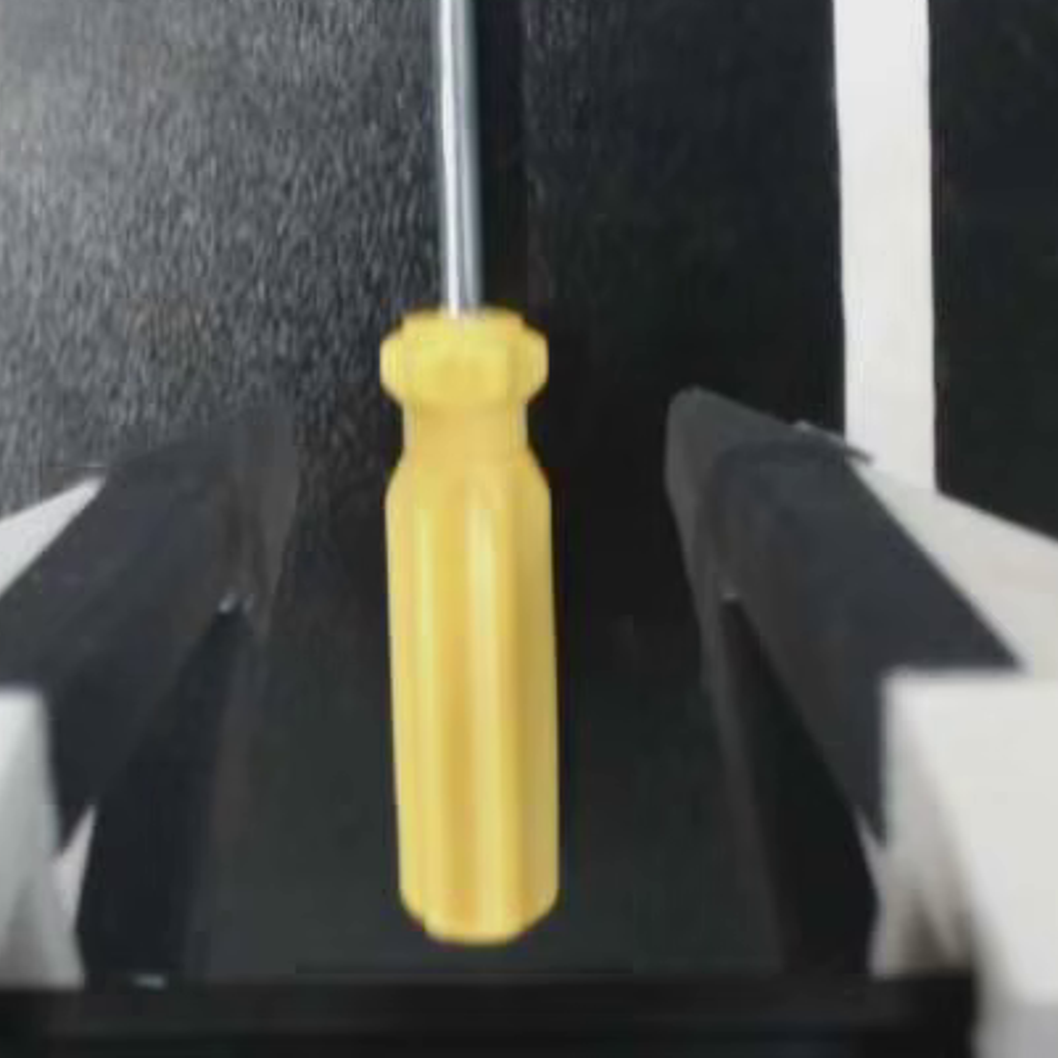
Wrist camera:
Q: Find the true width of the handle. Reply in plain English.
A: To grasp the handle, the gripper must open about 0.7 inches.
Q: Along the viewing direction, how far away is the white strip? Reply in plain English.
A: The camera depth at the white strip is 6.8 inches.
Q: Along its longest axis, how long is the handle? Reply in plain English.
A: The maximum extent of the handle is roughly 2.5 inches.
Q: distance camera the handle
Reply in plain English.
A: From the viewpoint of this photo, the handle is 6.7 inches away.
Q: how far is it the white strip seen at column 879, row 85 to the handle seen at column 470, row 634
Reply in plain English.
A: The distance of the white strip from the handle is about 2.7 inches.
